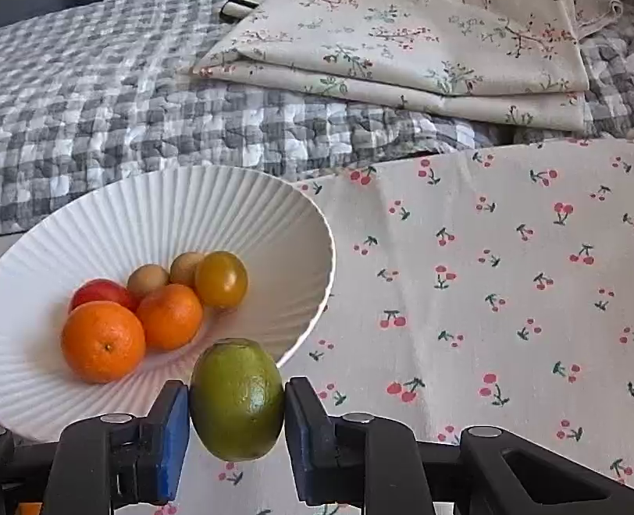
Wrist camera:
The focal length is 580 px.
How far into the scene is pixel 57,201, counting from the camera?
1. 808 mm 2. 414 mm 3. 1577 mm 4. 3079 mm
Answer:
2. 414 mm
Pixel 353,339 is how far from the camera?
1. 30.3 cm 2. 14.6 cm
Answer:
1. 30.3 cm
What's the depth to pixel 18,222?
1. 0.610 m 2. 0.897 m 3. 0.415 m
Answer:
3. 0.415 m
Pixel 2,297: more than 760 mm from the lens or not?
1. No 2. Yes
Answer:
1. No
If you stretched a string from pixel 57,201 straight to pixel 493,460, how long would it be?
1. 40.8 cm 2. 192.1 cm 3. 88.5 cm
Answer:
1. 40.8 cm
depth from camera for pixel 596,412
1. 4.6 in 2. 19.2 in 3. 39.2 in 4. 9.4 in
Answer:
4. 9.4 in
